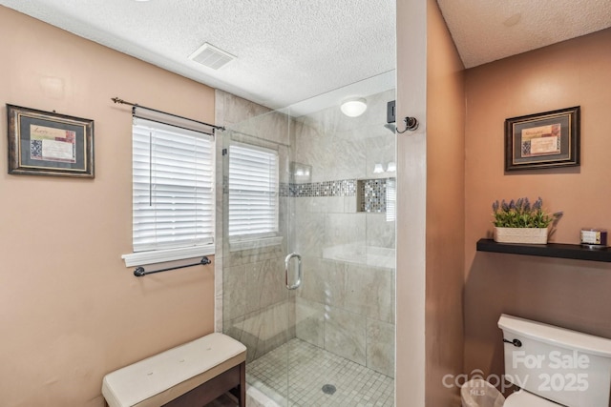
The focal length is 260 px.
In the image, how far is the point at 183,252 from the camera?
81.0 inches

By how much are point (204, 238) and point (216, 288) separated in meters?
0.45

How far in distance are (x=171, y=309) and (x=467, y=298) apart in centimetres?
219

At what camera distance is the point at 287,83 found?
2195 mm

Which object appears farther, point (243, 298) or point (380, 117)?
point (243, 298)

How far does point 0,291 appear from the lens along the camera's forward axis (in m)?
1.34

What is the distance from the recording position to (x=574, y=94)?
1.53 m

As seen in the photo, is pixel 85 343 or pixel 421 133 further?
pixel 85 343

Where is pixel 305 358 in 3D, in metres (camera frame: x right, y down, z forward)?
(0.00, 1.35, 2.28)

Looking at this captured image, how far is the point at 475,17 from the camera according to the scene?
4.53 feet

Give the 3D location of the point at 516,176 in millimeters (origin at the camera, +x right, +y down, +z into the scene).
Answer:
(1372, -174, 1716)

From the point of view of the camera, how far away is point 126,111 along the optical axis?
1779 mm

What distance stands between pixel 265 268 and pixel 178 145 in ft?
4.14

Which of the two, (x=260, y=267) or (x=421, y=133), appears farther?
(x=260, y=267)

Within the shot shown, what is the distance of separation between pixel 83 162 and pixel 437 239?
2.07m

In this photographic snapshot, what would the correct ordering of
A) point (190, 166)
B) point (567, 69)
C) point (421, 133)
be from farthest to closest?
point (190, 166) → point (567, 69) → point (421, 133)

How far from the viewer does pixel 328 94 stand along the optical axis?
2264 millimetres

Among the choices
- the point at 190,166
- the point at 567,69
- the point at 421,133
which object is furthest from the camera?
the point at 190,166

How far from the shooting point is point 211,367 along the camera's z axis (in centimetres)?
173

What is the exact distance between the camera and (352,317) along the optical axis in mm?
2176

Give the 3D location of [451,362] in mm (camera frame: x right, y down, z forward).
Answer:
(871, 954, 1575)

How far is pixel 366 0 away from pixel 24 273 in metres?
2.27

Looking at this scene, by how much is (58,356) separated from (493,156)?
2.96 m
